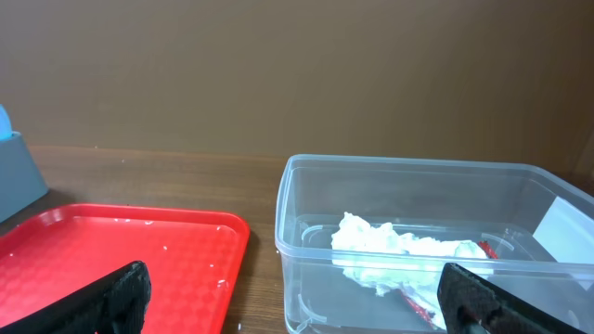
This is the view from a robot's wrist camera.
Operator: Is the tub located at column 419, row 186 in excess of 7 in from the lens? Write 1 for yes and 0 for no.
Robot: 1
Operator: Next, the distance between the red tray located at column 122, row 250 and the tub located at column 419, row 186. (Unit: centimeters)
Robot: 38.7 cm
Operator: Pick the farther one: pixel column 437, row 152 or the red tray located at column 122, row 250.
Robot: Pixel column 437, row 152
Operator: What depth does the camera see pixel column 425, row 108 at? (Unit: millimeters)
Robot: 580 mm
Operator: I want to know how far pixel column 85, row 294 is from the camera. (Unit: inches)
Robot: 2.7 in
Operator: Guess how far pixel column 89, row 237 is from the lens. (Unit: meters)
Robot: 0.389 m
